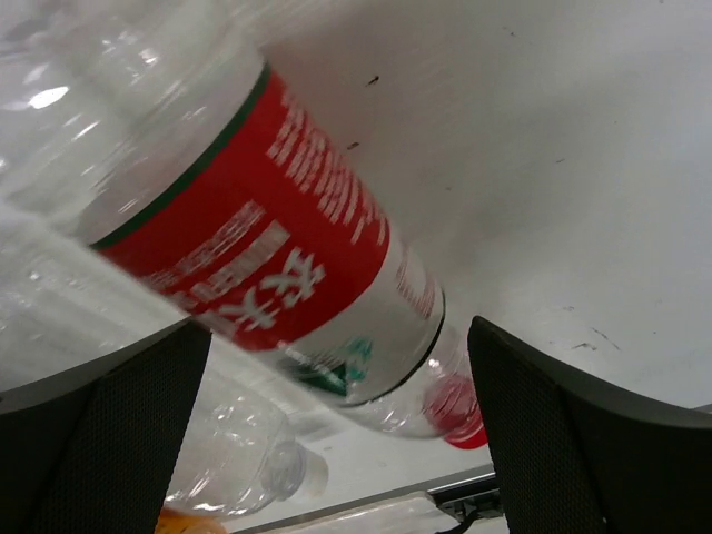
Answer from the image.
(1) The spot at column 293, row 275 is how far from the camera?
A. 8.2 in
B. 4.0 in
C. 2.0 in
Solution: B
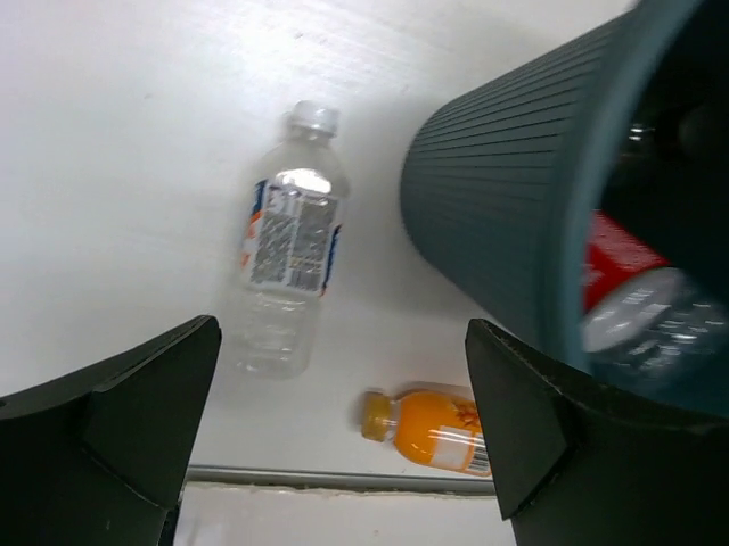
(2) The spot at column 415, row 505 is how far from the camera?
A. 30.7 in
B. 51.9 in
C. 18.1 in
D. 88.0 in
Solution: C
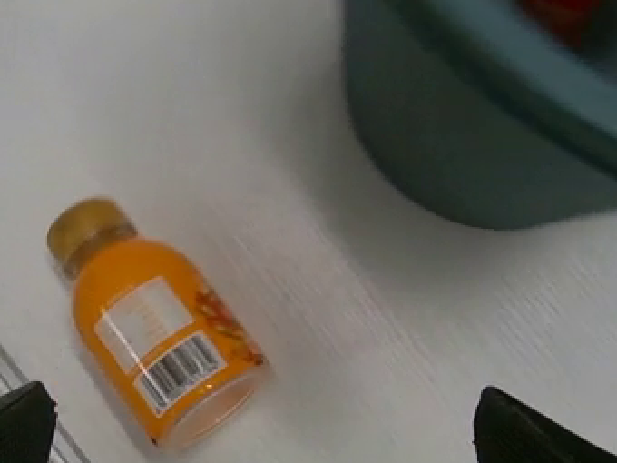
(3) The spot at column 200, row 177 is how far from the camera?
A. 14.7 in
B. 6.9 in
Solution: A
